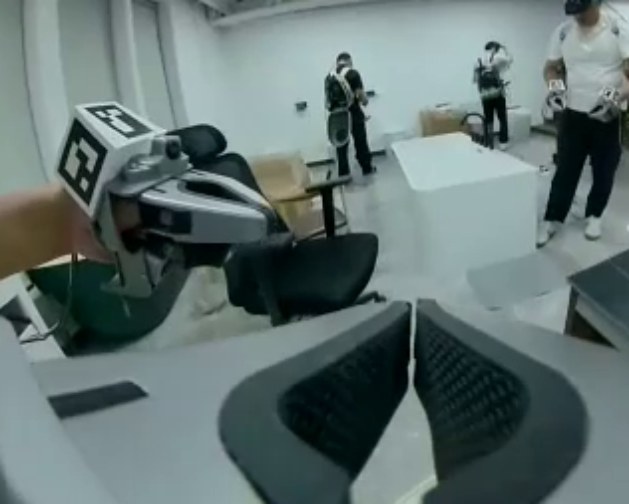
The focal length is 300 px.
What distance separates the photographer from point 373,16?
3.645 meters

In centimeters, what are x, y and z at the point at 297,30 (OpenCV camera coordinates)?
(-48.9, -332.7, 399.0)

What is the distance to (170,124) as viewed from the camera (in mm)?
3369

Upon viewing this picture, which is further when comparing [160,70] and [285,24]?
[285,24]

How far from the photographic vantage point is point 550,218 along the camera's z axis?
161.5 centimetres

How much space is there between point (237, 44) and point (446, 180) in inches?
174.76

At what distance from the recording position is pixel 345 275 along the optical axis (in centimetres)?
124.2

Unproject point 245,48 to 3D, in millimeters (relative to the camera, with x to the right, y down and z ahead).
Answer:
(-1311, -3087, 4271)

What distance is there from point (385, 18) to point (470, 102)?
200.6 centimetres

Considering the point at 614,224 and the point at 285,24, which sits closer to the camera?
the point at 614,224

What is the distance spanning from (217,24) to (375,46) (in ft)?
8.116

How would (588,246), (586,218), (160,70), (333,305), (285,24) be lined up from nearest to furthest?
1. (333,305)
2. (588,246)
3. (586,218)
4. (160,70)
5. (285,24)

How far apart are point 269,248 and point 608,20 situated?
1.951m

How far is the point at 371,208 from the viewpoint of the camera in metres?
2.990

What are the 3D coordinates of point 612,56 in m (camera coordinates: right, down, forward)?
(1.490, -0.929, 0.805)

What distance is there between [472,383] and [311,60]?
5.086m

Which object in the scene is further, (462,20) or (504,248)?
(462,20)

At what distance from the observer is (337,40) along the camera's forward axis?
396.3 cm

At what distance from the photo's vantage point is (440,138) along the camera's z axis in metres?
2.603

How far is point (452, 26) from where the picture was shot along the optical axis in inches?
135.67

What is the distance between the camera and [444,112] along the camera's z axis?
388.2 cm

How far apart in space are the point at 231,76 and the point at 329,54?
1658mm

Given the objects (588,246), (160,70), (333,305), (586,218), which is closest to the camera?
(333,305)
